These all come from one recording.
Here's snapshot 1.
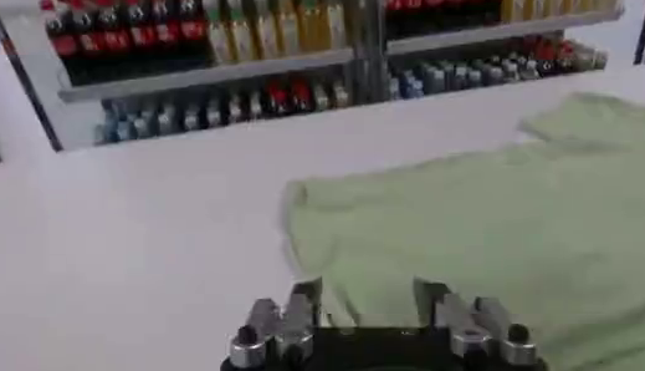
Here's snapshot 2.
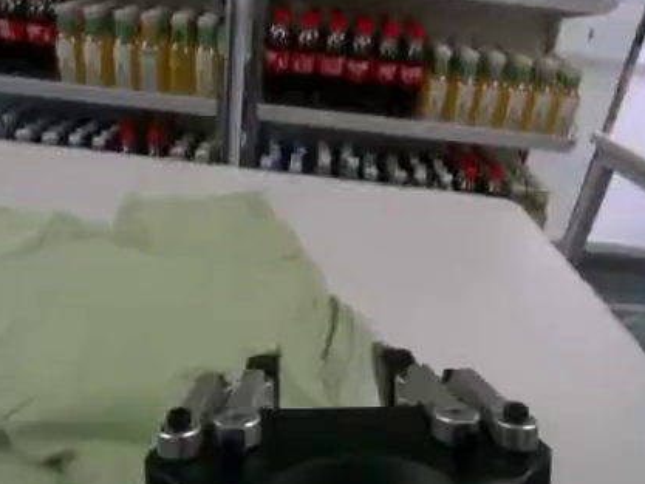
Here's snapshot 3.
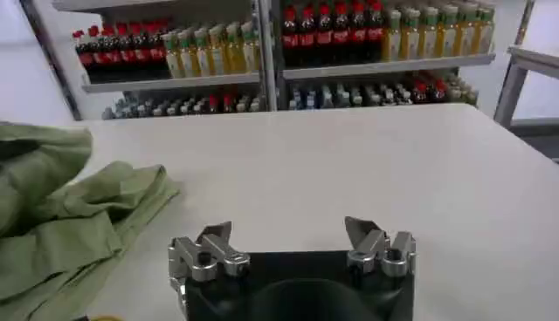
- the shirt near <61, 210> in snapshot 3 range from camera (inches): 12.8
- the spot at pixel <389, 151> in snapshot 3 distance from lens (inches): 17.7
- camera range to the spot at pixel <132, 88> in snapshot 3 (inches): 53.8
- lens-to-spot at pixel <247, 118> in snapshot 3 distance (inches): 24.8
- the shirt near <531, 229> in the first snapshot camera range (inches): 13.9
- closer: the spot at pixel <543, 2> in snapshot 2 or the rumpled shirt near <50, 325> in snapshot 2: rumpled shirt near <50, 325> in snapshot 2
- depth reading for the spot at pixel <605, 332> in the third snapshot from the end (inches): 10.2
